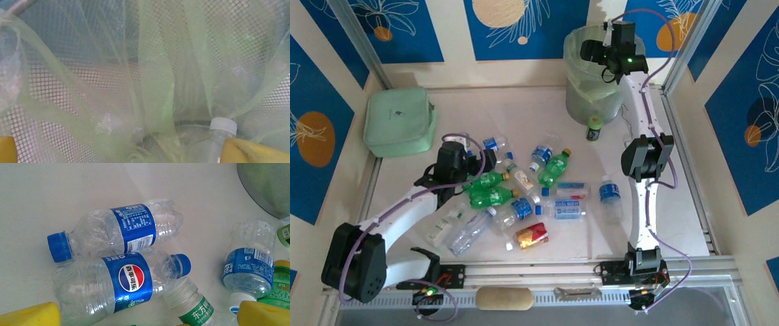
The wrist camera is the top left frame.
what depth is the bin at pixel [103, 32] at
In cm, please. Number only. 18.9
What side-to-side motion aligns the claw with the bin at pixel [103, 32] (cm)? Number only. Use signs: + is right. -1.1
My hand camera: how far up or down to the bin at pixel [103, 32] from my aim (cm)? Number only. Count down as positive. -0.4
